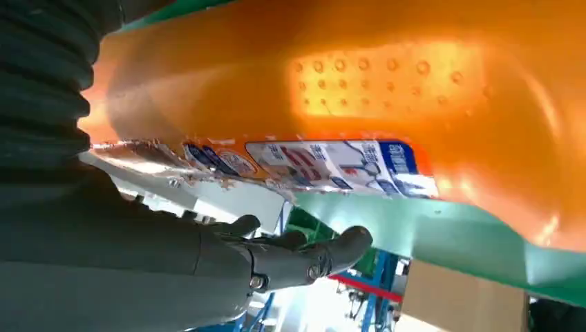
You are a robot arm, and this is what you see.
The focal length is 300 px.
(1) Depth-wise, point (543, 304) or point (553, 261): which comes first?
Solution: point (553, 261)
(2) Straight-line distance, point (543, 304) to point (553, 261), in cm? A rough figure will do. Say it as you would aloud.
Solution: forty-five centimetres
